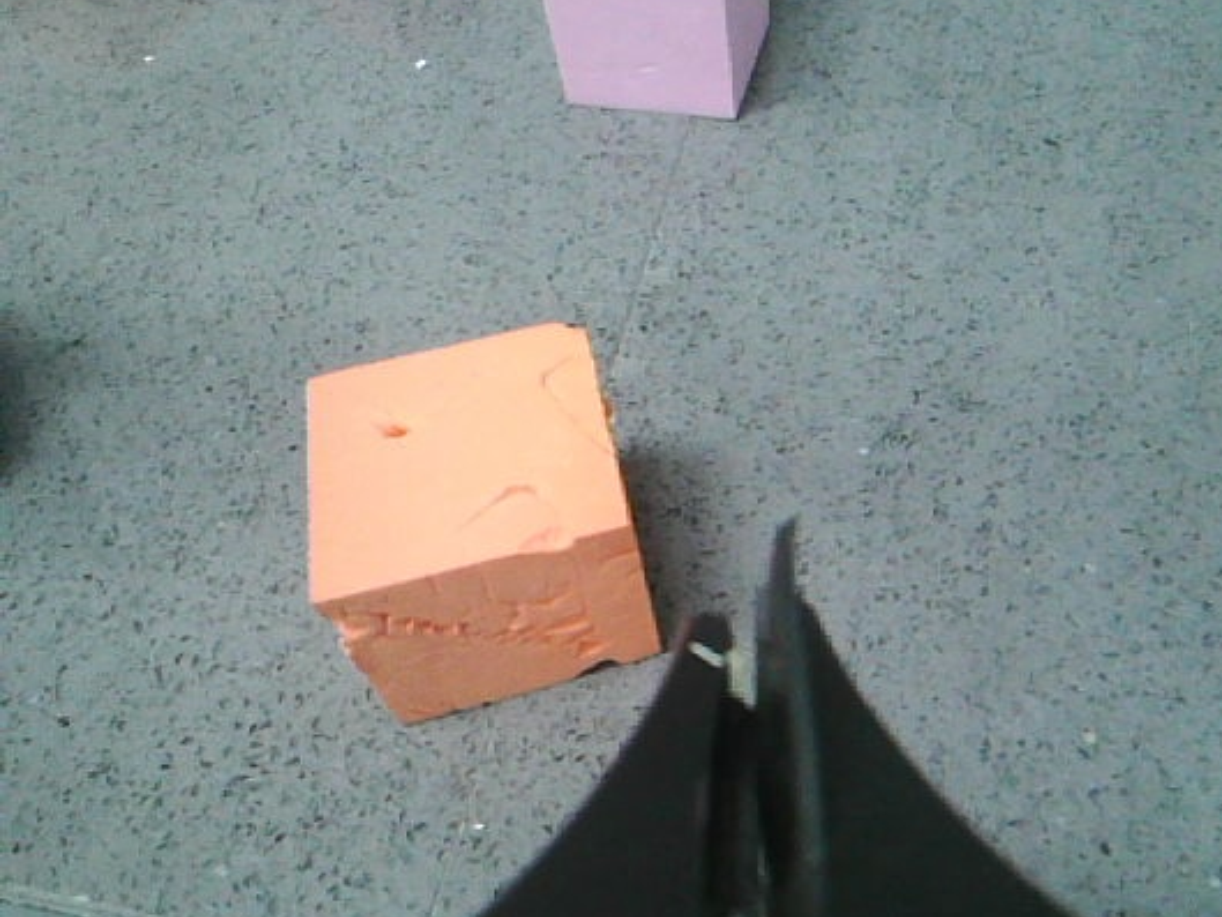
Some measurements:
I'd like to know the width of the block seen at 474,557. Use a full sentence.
The real width of the block seen at 474,557 is roughly 63 mm.

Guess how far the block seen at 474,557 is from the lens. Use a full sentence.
The block seen at 474,557 appears at a camera distance of 225 mm.

